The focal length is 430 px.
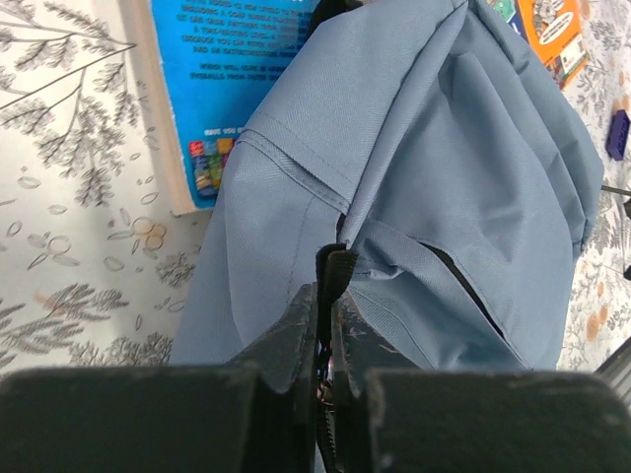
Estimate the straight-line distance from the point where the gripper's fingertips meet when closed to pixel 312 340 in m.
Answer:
0.055

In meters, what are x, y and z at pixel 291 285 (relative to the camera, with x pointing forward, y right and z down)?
(0.174, -0.010, 0.020)

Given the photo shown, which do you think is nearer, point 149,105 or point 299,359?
point 299,359

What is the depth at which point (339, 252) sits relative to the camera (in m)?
0.105

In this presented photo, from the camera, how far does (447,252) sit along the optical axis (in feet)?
0.737

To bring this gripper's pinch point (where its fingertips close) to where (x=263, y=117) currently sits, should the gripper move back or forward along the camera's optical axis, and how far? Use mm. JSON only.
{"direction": "forward", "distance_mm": 45}

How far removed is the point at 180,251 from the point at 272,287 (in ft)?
0.254

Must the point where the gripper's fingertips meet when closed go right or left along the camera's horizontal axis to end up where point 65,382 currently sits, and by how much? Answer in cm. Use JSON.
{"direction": "left", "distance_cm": 2.4}

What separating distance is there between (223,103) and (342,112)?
0.194 ft

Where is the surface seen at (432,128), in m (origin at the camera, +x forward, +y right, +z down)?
(0.263, 0.073, -0.067)

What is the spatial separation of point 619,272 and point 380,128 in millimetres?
581

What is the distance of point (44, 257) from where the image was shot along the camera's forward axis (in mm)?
190

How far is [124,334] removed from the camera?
0.690ft

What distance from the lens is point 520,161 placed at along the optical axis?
268mm

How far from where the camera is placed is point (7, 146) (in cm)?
18.1

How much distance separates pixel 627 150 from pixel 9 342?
0.759m

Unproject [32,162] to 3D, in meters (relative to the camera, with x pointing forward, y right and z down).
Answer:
(0.187, -0.122, -0.032)

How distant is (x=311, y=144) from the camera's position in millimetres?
197

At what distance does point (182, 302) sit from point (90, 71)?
119 mm

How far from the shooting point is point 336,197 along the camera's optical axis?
20.0cm

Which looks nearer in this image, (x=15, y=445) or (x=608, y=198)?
(x=15, y=445)

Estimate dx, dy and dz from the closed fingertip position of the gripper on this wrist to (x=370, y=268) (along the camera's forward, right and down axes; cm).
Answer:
(7.2, 2.5, -0.4)

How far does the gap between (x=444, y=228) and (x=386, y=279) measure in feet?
0.144

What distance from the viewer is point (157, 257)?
219mm

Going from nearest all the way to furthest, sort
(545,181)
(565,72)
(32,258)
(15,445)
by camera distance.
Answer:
(15,445)
(32,258)
(545,181)
(565,72)

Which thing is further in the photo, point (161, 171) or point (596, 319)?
point (596, 319)

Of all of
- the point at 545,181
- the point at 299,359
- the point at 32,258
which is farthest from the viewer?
the point at 545,181
